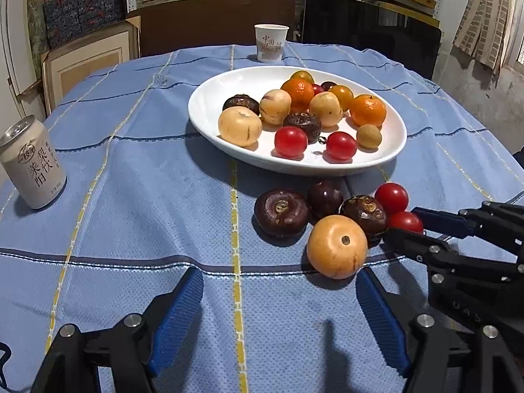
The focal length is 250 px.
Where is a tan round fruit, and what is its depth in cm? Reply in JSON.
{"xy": [337, 245], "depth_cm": 15.3}
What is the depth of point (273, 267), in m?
0.170
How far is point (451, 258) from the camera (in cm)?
11.9
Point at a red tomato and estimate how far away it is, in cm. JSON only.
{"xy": [392, 196], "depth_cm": 19.3}
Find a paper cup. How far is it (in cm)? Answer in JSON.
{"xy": [270, 36], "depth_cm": 41.5}
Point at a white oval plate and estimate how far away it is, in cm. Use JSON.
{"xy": [254, 82], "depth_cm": 33.1}
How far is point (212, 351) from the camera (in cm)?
12.6
